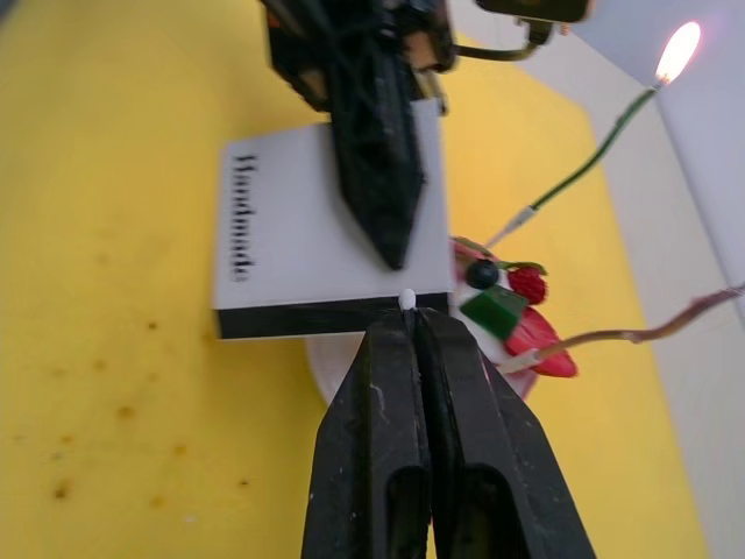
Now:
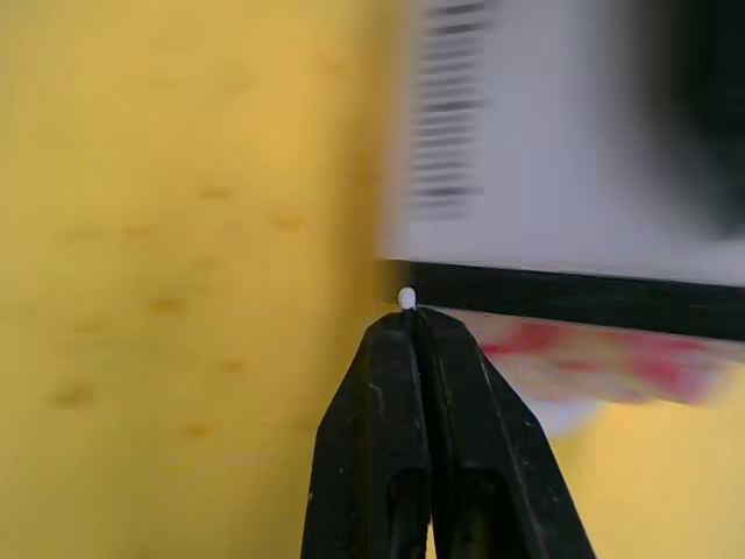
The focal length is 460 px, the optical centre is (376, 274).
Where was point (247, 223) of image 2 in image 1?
[135, 319]
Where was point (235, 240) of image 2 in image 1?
[127, 334]
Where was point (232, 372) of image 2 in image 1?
[135, 436]
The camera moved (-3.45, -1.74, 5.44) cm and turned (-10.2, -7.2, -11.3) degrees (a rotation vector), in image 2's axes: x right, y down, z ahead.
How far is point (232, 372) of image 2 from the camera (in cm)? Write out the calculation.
In image 1: (135, 436)
Lens distortion: small
Without the rotation = (135, 436) rotated by (10.2, 7.2, 11.3) degrees = (195, 303)
Shift in y = 303 - 372 = -69 px
Pixels from centre = 303 - 274 = 29 px
Depth = (focal length * move down - pixels from centre * move ahead) / shift = (460 * (-1.74) - 29 * 5.44) / (-69) = (-800.4 - 157.76) / (-69) = -958.16 / (-69) = 13.9 cm
